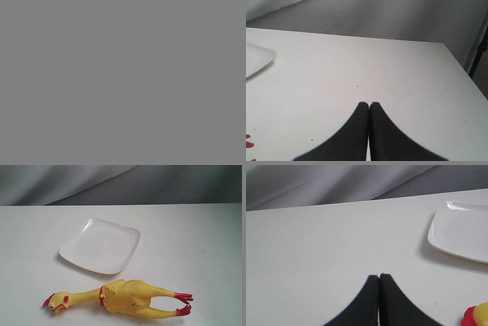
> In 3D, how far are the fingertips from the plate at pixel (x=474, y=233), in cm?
Roughly 38.6 centimetres.
